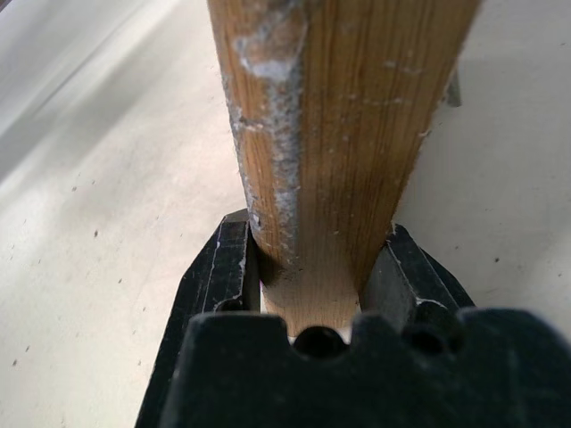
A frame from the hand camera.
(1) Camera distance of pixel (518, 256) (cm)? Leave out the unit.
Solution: 10.6
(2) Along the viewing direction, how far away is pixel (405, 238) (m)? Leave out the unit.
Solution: 0.086
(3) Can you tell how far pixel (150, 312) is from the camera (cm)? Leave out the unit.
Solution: 15.6
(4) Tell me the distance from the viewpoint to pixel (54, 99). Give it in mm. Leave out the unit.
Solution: 295
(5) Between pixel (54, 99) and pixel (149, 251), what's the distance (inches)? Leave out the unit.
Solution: 8.3
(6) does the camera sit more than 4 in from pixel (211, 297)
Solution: No.
